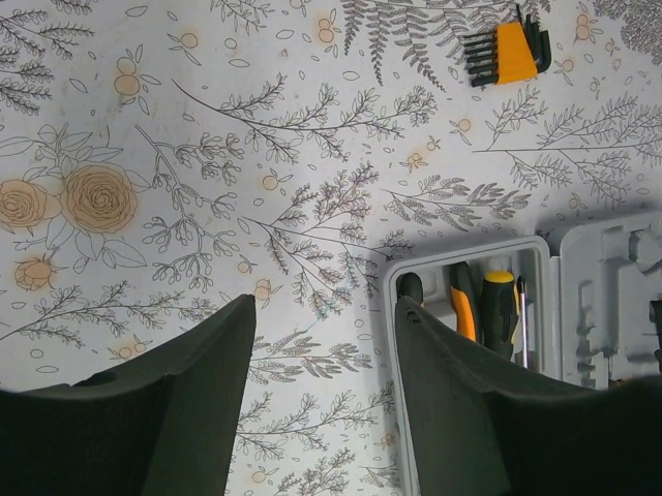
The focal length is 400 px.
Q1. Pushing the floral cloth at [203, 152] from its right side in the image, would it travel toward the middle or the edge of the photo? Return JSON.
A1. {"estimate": "the edge"}

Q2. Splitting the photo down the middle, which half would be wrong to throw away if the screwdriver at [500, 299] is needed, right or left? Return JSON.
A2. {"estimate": "right"}

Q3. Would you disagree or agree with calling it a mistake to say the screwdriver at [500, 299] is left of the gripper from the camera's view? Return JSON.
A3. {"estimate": "agree"}

